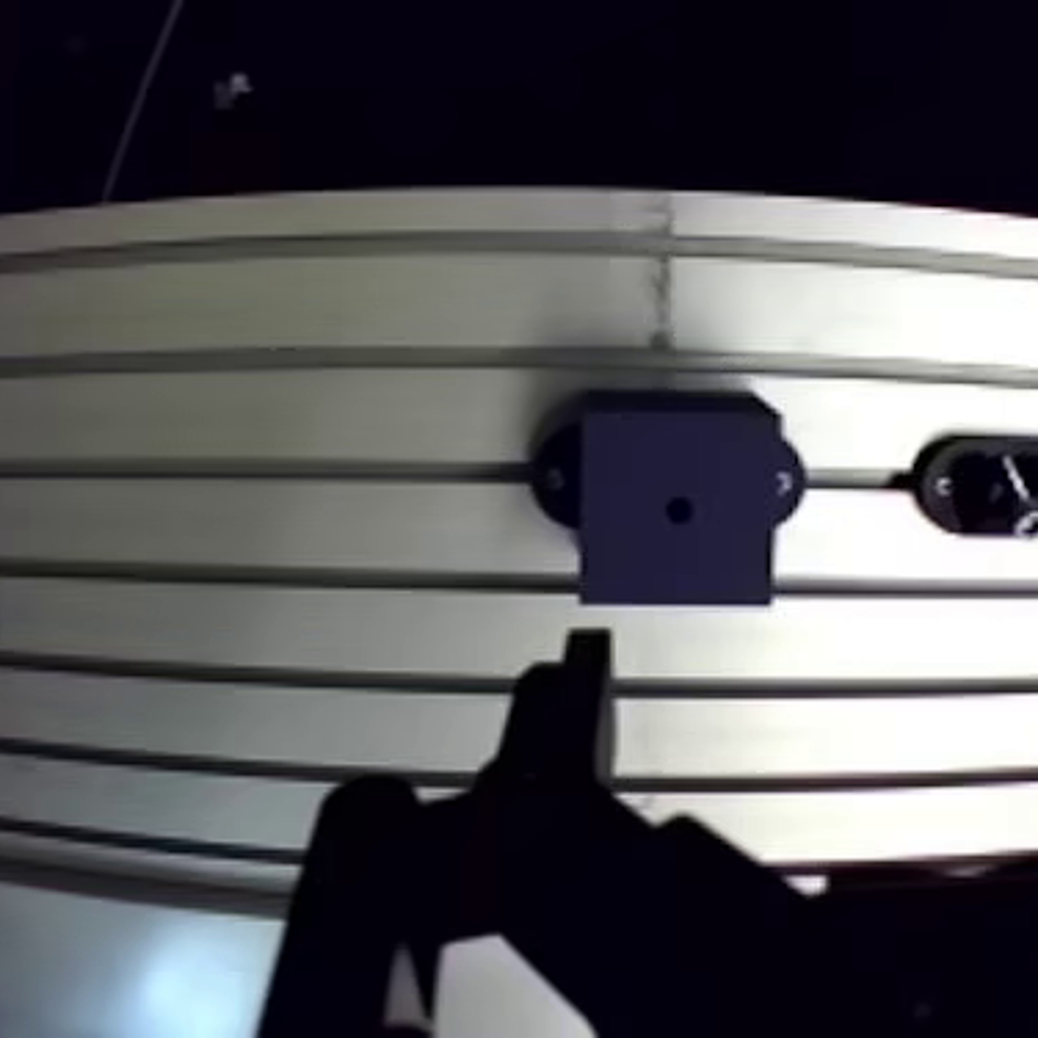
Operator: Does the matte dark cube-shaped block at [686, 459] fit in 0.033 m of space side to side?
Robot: nope
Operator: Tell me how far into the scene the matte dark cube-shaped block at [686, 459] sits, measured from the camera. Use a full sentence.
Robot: The z-distance from the camera to the matte dark cube-shaped block at [686, 459] is 0.395 m.
